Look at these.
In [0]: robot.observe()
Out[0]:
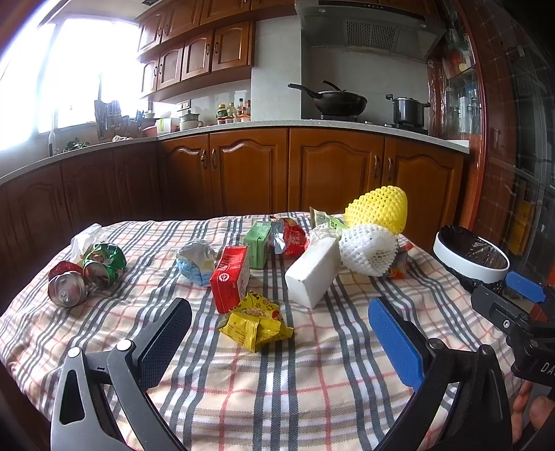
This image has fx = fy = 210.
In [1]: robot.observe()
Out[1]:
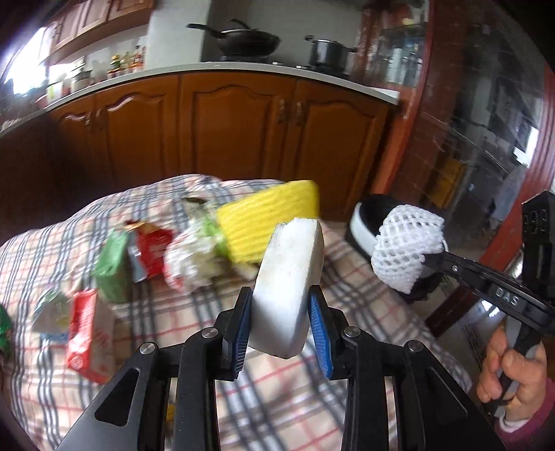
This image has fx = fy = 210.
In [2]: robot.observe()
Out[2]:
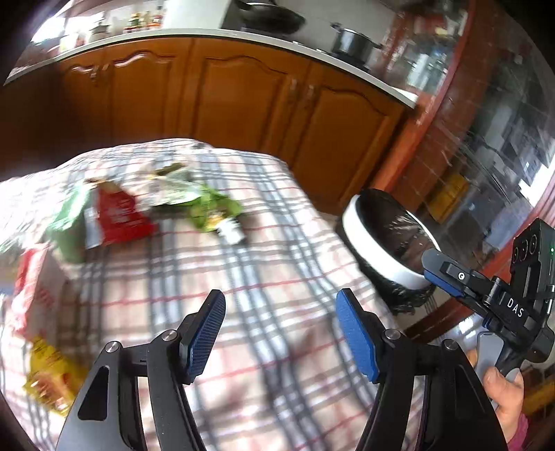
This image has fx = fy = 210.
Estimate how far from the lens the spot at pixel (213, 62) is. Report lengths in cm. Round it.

58 cm.

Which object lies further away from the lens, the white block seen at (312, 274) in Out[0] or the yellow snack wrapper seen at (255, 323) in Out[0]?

The white block.

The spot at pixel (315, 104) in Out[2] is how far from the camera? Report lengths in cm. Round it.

73 cm.

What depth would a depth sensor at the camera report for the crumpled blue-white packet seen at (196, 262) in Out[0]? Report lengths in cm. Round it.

27 cm.

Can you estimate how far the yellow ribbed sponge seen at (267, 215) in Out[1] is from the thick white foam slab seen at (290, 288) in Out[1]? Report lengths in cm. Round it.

10 cm.

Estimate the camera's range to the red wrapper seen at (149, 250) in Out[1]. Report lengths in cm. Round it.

23 cm.

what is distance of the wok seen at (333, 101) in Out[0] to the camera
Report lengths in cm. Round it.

98 cm.

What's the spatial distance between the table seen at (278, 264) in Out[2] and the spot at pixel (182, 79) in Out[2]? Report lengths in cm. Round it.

84 cm.

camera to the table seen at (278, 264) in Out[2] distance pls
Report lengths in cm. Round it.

23 cm.

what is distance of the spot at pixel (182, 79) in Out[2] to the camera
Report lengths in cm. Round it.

61 cm.

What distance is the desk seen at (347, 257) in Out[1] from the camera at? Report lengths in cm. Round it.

31 cm.

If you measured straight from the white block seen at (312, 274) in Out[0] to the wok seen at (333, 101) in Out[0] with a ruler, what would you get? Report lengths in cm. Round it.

112 cm.

